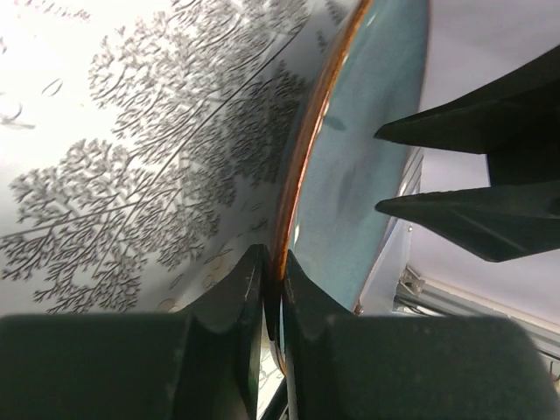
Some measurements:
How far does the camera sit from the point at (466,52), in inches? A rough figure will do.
About 12 inches
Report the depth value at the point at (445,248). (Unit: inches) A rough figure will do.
About 20 inches
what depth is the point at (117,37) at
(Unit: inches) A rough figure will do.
About 4 inches
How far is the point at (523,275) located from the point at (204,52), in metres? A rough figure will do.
About 0.54 metres
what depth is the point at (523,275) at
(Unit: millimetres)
About 474 millimetres
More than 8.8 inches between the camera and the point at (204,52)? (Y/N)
N
